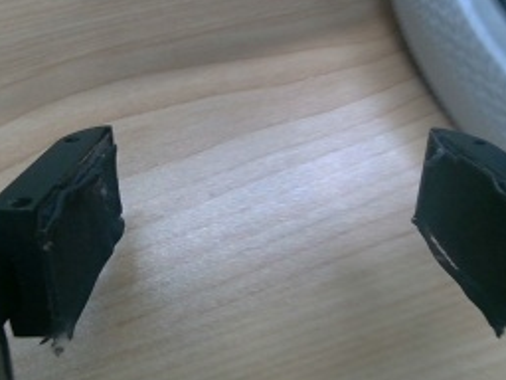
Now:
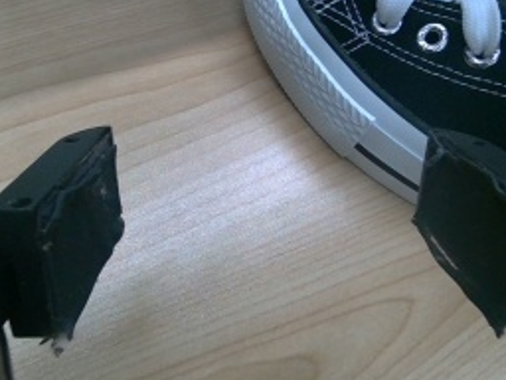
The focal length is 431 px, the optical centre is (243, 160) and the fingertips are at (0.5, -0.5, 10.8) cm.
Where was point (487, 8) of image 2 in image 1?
out of view
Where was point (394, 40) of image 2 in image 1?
out of view
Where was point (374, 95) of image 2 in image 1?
out of view
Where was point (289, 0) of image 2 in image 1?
out of view
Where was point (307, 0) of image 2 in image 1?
out of view
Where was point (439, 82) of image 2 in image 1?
out of view
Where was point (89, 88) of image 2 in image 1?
[204, 78]
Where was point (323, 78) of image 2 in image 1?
out of view
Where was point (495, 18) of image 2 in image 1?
out of view
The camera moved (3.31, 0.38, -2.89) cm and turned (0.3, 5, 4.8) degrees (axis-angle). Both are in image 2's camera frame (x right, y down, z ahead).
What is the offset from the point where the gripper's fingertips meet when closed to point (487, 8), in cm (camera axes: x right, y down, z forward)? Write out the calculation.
Match in image 1: out of view, so can't triangulate
Depth ≈ 13.5 cm
Right of the camera = (x − centre x) × depth / focal length = (487 − 243) × 13.5 / 431 = 7.6 cm
Down from the camera = (y − centre y) × depth / focal length = (8 − 160) × 13.5 / 431 = -4.8 cm
Offset = (right, down, depth) − fingertips = (7.6, -4.8, 13.5) − (0.5, -0.5, 10.8) = (7.1, -4.3, 2.7) cm
If I closed now, would that point be between the fingertips? no
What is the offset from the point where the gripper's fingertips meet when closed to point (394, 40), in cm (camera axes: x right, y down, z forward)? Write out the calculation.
Match in image 1: out of view, so can't triangulate
Depth ≈ 14.5 cm
Right of the camera = (x − centre x) × depth / focal length = (394 − 243) × 14.5 / 431 = 5.1 cm
Down from the camera = (y − centre y) × depth / focal length = (40 − 160) × 14.5 / 431 = -4.0 cm
Offset = (right, down, depth) − fingertips = (5.1, -4.0, 14.5) − (0.5, -0.5, 10.8) = (4.6, -3.5, 3.7) cm
If I closed now, would that point be between the fingertips? no
